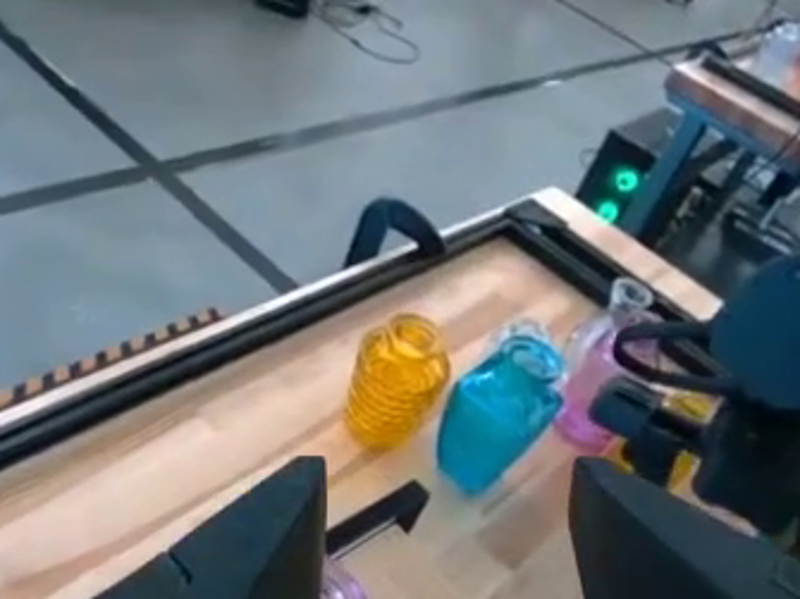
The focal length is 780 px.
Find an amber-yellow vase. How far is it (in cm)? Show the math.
Position in the image: (402, 373)
Endpoints: (382, 448), (417, 316)
Span in pixels = √((417 − 382)² + (448 − 316)²) = 137 px
Physical span ≈ 11.0 cm
Depth = focal length × physical span ÷ span in pixels = 780 × 11.0 ÷ 137 = 62.6 cm
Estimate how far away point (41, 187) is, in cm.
213.1
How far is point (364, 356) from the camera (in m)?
0.59
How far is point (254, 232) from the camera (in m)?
2.28
